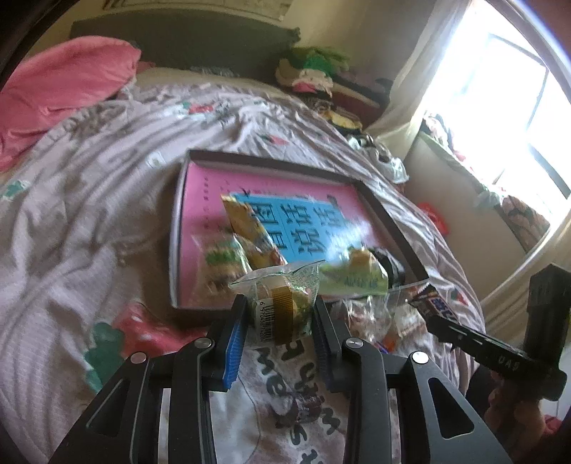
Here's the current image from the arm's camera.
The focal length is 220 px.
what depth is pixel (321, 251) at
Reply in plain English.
Close to 25.4 centimetres.
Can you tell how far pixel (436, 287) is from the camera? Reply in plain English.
The camera is 29.8 centimetres from pixel (436, 287).
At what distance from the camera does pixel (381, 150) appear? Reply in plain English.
Depth: 130.9 centimetres.
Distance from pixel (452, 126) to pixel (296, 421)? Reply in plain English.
Just about 242.9 centimetres.
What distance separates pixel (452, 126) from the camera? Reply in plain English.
Around 140.0 centimetres.
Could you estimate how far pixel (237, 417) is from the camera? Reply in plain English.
About 11.3 centimetres.
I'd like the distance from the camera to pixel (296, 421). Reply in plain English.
Roughly 11.4 centimetres.
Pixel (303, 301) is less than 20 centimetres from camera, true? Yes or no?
Yes
